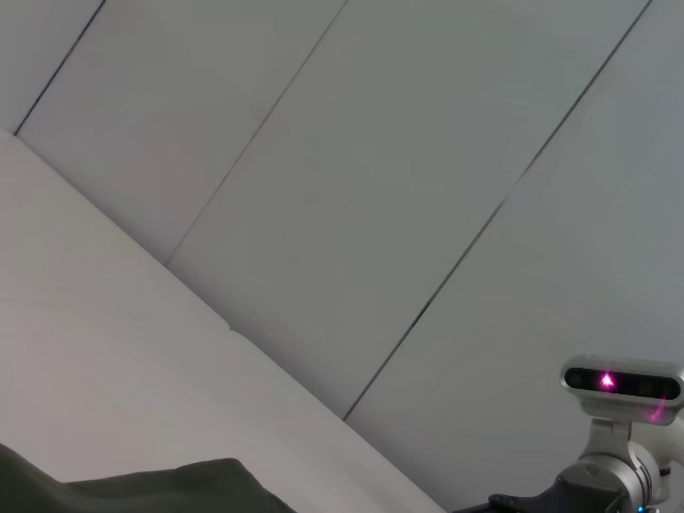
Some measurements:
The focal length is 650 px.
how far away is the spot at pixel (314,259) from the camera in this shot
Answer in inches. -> 39.8 inches
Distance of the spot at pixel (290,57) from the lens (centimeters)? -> 107.6 centimeters
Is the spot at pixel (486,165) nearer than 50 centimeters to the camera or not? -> no
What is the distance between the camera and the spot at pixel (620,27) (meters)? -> 0.915 meters
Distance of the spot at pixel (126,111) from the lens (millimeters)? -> 1157 millimeters
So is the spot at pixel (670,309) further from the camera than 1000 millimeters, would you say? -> no
